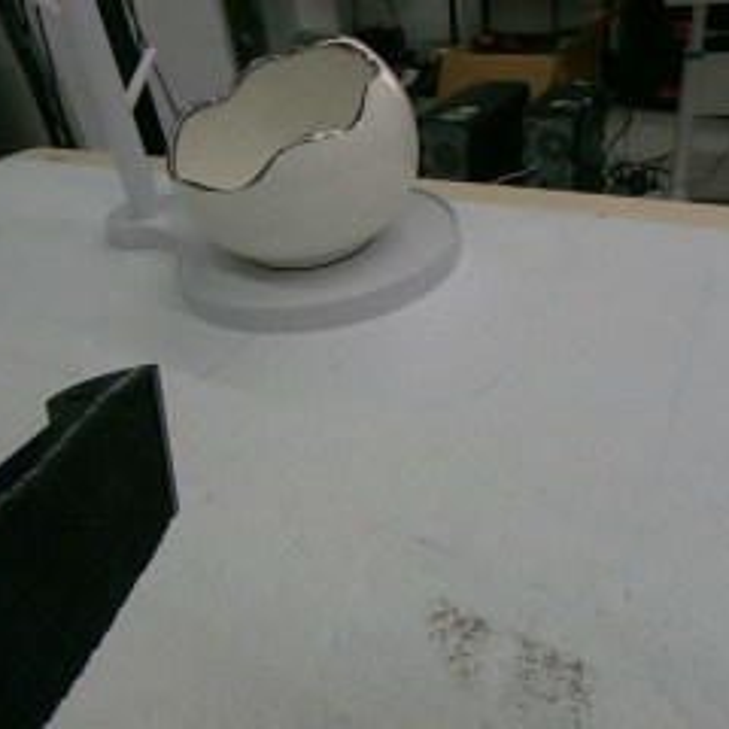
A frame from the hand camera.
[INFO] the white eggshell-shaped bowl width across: 12.3 cm
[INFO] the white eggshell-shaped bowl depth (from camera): 29.6 cm
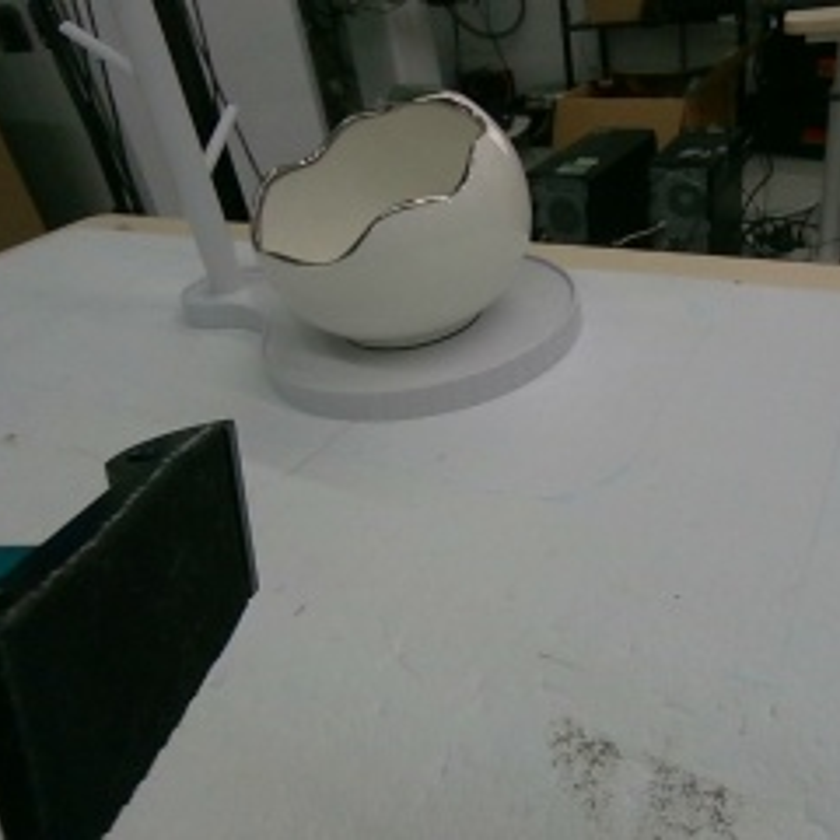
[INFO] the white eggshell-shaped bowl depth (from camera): 30.7 cm
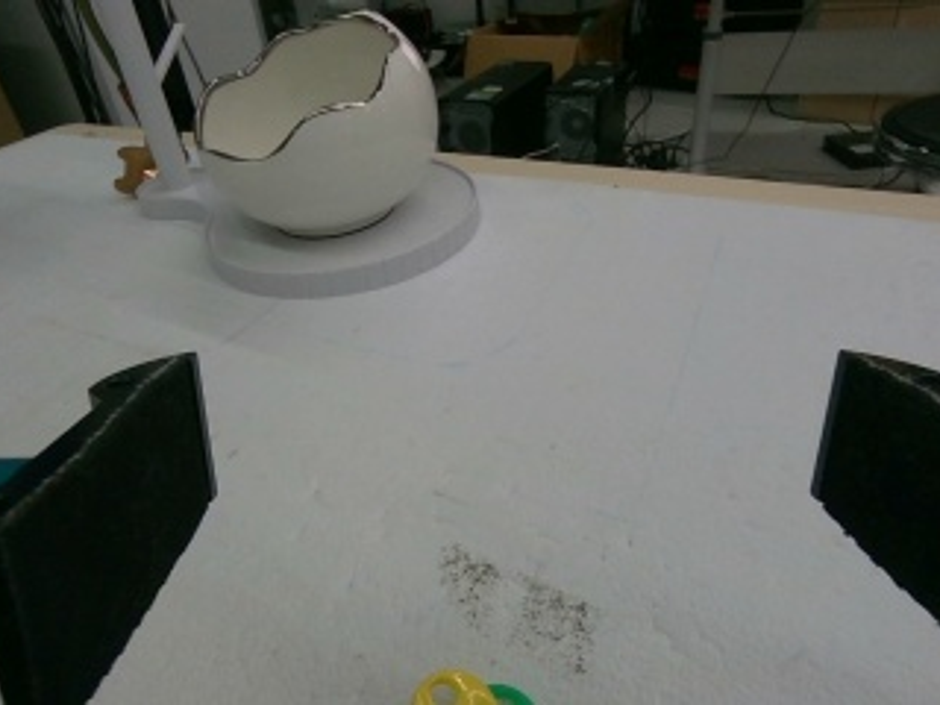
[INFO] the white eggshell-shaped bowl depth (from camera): 29.6 cm
